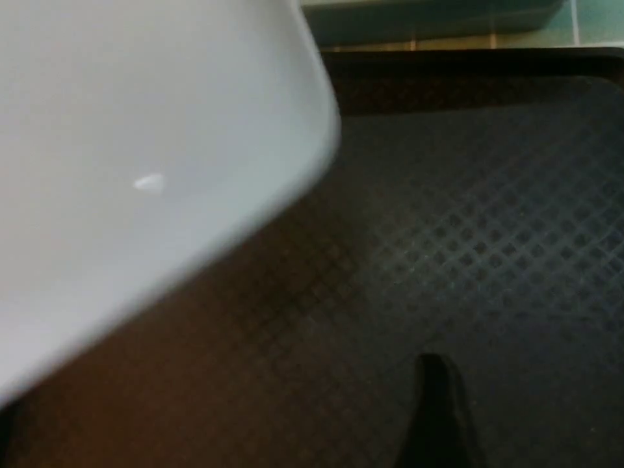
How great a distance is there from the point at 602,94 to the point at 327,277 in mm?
190

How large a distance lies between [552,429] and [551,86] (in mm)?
193

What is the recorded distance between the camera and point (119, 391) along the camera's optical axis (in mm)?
345

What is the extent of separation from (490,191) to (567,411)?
0.408 ft

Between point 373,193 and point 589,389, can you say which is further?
point 373,193

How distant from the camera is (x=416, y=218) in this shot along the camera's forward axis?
335 millimetres

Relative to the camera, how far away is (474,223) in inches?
12.88

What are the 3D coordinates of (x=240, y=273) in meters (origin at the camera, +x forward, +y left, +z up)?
(0.349, 0.042, -0.024)

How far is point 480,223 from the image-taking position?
12.85 inches

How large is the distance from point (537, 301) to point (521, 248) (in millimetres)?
30

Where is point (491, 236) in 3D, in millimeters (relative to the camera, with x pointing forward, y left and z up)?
(323, -100, -2)

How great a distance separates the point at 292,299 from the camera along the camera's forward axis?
0.339 meters

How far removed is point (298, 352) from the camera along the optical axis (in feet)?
1.083

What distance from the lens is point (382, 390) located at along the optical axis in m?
0.315

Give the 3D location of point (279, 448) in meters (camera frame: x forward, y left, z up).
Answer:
(0.318, 0.017, -0.116)

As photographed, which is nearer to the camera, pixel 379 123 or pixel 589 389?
pixel 589 389

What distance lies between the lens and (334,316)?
33.1cm

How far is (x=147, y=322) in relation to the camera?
35.4cm

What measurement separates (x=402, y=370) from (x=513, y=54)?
0.194m

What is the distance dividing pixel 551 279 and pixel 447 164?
0.087m
